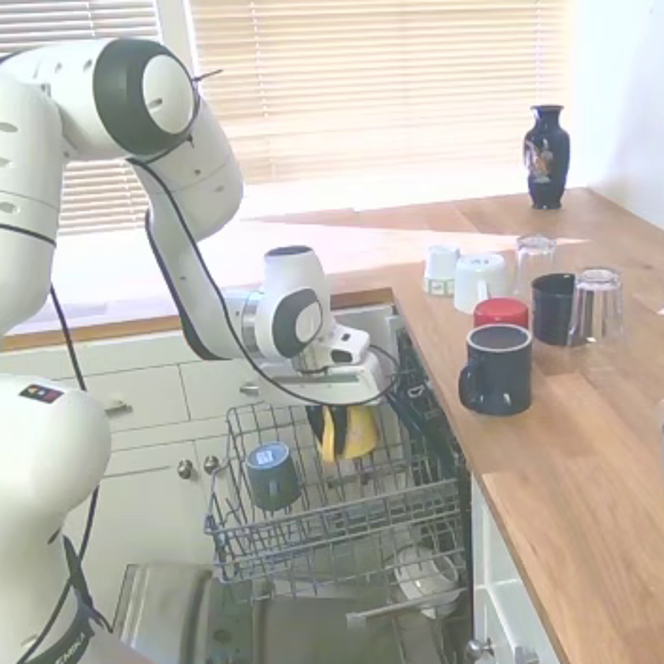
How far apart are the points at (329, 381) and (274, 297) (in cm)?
20.3
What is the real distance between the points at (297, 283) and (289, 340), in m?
0.084
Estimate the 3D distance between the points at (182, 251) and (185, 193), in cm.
10.7
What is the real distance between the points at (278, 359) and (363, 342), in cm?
13.6
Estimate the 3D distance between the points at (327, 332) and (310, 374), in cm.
8.0
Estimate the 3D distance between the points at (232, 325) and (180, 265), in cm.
10.9
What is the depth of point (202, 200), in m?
0.800
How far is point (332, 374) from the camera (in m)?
1.113
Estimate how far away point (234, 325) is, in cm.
96.5
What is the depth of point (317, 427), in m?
1.170
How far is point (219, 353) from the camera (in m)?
0.989
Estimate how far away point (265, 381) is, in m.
1.145
